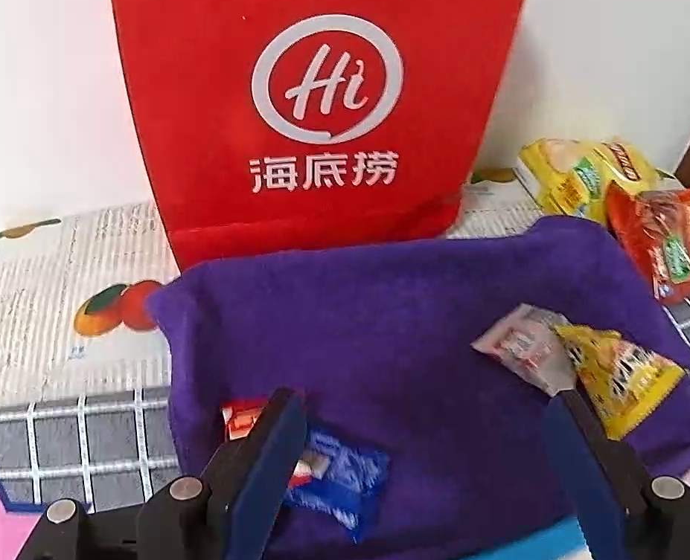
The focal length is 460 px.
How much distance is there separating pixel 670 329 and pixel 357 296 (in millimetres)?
236

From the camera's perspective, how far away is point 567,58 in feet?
1.253

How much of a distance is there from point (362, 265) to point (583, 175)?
0.227m

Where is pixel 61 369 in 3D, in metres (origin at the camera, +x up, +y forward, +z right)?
(-0.063, 0.281, -0.208)

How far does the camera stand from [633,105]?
1.458 ft

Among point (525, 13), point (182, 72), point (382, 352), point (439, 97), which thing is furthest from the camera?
point (525, 13)

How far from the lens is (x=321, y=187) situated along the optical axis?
297 millimetres

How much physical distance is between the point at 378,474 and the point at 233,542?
181mm

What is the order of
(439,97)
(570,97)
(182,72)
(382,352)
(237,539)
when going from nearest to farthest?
1. (237,539)
2. (182,72)
3. (439,97)
4. (382,352)
5. (570,97)

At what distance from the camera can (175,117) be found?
0.233 m

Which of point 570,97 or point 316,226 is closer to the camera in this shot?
point 316,226

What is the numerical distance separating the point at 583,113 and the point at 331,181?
1.101ft

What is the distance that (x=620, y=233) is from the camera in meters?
0.342

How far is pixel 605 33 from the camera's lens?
0.362 meters

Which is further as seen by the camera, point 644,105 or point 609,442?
point 644,105

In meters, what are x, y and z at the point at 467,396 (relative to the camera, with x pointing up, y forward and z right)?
(-0.076, 0.281, 0.077)

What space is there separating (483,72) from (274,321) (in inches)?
8.16

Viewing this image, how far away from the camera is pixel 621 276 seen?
0.314 meters

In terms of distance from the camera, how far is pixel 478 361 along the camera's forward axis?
0.296 metres

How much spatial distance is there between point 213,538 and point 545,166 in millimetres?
417

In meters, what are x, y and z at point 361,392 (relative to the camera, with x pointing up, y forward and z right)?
(-0.071, 0.283, 0.009)

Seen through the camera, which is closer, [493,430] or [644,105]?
[493,430]

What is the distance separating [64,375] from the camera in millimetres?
278
